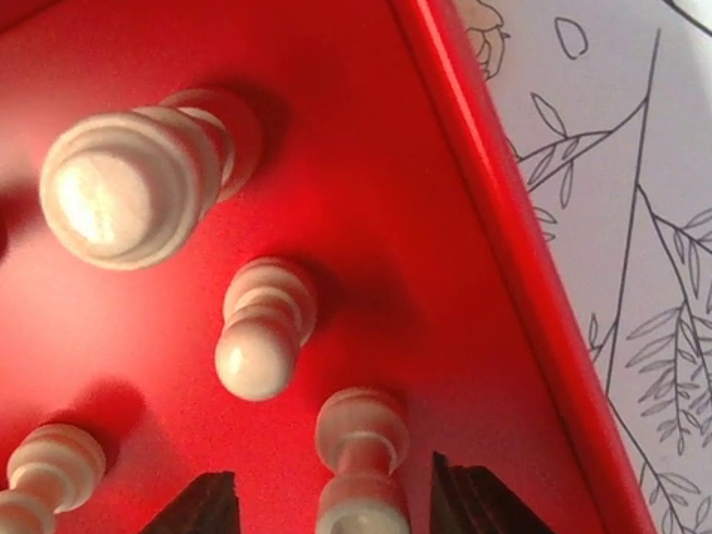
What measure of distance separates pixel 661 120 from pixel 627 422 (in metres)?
0.056

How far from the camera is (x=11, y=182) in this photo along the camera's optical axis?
104 millimetres

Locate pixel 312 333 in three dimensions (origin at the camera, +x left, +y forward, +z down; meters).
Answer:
(0.007, 0.105, 0.011)

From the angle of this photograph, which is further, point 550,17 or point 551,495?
point 551,495

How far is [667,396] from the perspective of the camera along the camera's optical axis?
12.0 centimetres

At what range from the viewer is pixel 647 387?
0.120 meters

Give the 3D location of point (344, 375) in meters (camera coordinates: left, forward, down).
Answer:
(0.002, 0.115, 0.020)

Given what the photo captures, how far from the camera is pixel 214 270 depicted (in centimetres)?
10.9

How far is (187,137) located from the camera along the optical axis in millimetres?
64

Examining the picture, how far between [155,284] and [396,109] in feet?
0.165

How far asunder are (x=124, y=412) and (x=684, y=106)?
11.1 centimetres

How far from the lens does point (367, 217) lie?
0.107m

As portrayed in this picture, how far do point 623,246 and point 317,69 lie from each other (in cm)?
6.0

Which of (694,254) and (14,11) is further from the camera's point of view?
(694,254)

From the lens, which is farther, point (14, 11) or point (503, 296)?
point (503, 296)

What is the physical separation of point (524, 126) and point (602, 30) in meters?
0.018

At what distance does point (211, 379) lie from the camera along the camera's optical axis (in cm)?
11.6

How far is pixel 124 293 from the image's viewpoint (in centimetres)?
11.1

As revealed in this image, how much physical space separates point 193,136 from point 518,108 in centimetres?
5.9

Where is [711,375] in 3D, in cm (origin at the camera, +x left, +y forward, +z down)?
(-6.5, 11.9, 2.0)

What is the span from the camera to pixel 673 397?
12.0 centimetres
